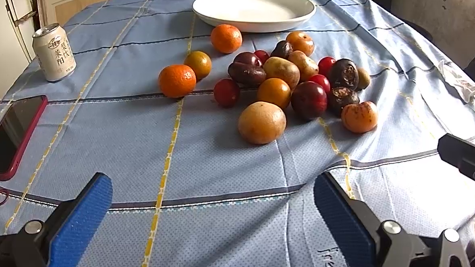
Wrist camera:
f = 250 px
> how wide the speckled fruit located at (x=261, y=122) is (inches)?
1.8 inches
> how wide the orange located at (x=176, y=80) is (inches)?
1.8 inches
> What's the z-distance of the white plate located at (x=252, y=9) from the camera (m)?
0.535 meters
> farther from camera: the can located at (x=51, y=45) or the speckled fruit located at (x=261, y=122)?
the can
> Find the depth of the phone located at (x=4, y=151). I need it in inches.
9.5 inches
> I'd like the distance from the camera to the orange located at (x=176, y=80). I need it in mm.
287 millimeters
